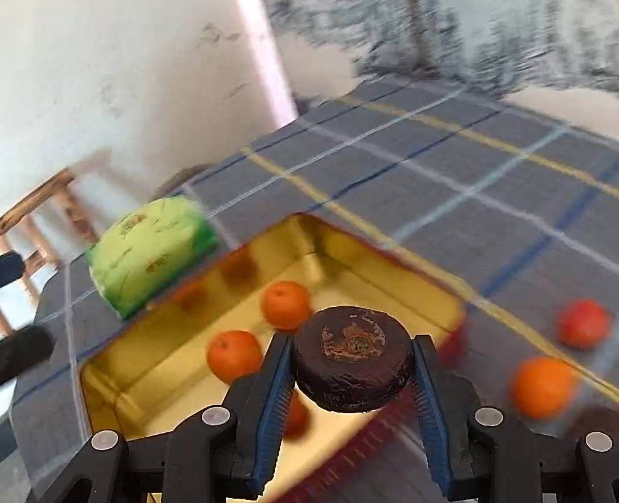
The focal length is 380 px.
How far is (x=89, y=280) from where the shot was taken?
428mm

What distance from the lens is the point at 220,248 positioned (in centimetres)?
40.0

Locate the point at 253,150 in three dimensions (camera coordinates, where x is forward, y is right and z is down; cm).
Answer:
(57.0, -8.9, -15.5)

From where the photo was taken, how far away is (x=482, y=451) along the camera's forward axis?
0.066 m

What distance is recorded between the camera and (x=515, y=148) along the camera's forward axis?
0.403m

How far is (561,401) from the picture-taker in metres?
0.165

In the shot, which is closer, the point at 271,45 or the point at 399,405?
the point at 399,405

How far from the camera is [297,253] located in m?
0.337

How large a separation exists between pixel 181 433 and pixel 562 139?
51.0 centimetres

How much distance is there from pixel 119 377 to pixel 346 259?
0.215 metres

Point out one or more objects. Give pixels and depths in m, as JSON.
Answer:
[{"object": "dark brown disc-shaped fruit", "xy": [350, 358], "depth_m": 0.106}]

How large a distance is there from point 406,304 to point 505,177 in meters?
0.207

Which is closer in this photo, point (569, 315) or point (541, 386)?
point (541, 386)

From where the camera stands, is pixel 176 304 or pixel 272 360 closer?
pixel 272 360

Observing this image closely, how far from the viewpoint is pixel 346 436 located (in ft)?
0.536

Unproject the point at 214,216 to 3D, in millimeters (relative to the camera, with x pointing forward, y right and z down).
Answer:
(452, -116, -42)

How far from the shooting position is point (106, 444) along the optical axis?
6.6 cm

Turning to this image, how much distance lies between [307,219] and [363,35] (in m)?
0.636
